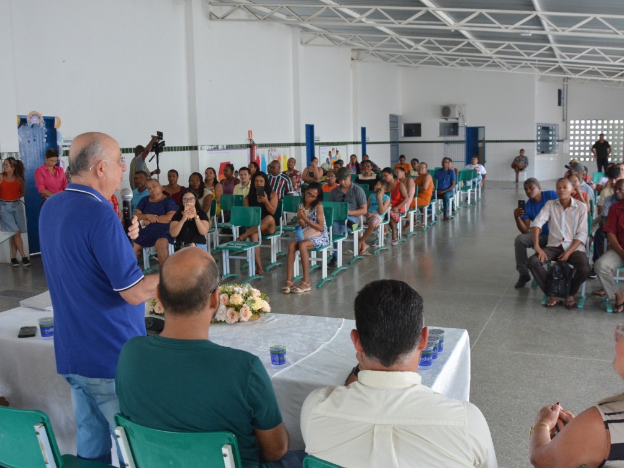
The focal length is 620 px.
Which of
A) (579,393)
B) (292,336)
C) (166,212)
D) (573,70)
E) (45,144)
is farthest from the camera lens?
(573,70)

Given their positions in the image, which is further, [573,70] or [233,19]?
[573,70]

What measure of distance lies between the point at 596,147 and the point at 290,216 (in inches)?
503

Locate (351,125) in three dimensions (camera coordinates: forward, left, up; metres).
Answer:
(19.32, -1.22, 3.35)

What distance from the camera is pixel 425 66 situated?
72.8 feet

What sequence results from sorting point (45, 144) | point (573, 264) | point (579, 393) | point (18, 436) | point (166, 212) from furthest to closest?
point (45, 144) → point (166, 212) → point (573, 264) → point (579, 393) → point (18, 436)

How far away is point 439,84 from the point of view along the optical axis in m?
22.3

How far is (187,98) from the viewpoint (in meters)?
12.1

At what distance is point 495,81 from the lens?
21616mm

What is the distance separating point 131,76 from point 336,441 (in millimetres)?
10005

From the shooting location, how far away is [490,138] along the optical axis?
22079 millimetres

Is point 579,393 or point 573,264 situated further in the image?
point 573,264

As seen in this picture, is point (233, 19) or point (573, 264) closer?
point (573, 264)

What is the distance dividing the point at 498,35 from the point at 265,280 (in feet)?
31.9

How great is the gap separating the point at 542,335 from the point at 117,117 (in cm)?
778

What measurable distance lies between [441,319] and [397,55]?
16.2 meters

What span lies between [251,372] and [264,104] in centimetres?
1313

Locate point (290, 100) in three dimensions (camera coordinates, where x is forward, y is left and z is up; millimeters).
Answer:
(15829, 544, 3379)

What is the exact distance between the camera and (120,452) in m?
2.21

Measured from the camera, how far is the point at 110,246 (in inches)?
91.9

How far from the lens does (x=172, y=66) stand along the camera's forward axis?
1162 cm

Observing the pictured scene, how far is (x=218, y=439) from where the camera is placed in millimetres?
1823

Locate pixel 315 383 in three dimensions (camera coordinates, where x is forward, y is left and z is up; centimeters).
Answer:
(252, -2, -60)
